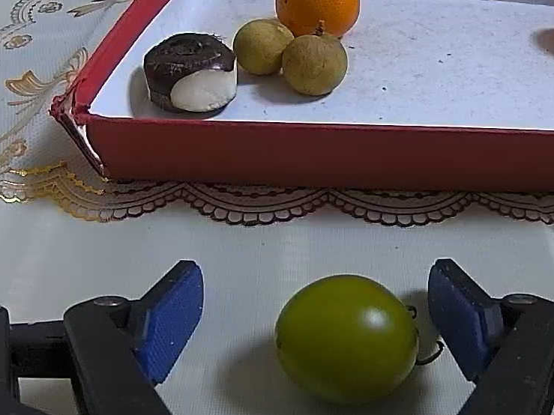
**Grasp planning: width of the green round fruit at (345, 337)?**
34 mm

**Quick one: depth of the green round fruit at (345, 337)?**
120 mm

